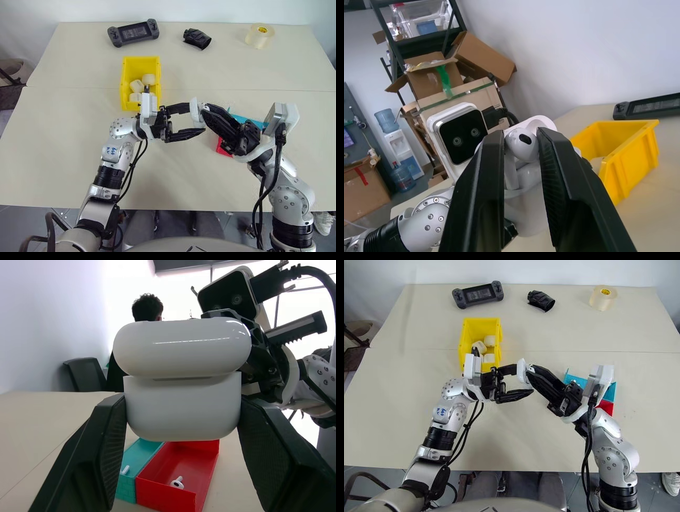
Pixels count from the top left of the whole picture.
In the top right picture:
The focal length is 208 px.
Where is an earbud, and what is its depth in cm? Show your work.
Location: (521, 145)
Edges: (514, 129), (532, 160)
Size in the image = √((532 - 514)² + (160 - 129)²) = 36 px
True size ≈ 1.7 cm
Depth = focal length · true size / size in the image = 208 · 1.7 / 36 = 9.8 cm
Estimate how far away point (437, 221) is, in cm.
23.2
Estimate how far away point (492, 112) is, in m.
0.22
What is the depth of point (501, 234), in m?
0.06
